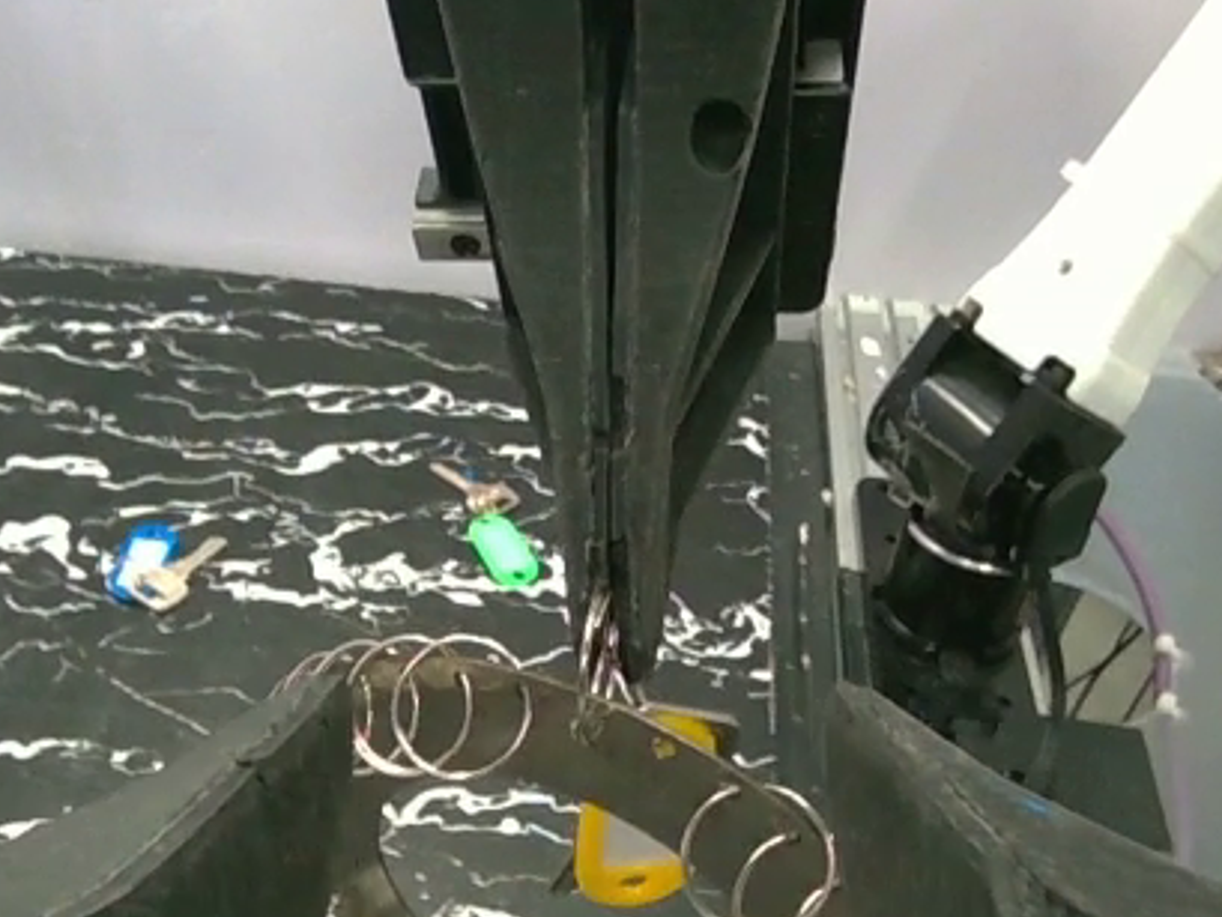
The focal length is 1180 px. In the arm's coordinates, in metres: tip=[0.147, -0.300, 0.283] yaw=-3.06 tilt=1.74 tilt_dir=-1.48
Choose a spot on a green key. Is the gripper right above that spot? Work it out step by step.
Green key: pixel (506, 554)
Where the gripper would land: below the image
Gap right in the image ≈ -0.030 m
Gap up in the image ≈ 0.327 m
Image right, in the arm's axes = (cos(yaw), sin(yaw)) = (cos(-3.06), sin(-3.06)) = (-0.997, -0.082)
Image up, in the arm's axes = (-sin(yaw), cos(yaw)) = (0.082, -0.997)
Move = gap right · image right + gap up · image up = -0.030 · (-0.997, -0.082) + 0.327 · (0.082, -0.997) = (0.057, -0.324) m
Goal = tip + move = (0.147, -0.300) + (0.057, -0.324) = (0.204, -0.624) m
Distance to move = √(0.057² + (-0.324)²) = 0.329 m
Lined up (within 0.02 m)? 0.329 ≥ 0.02, so no
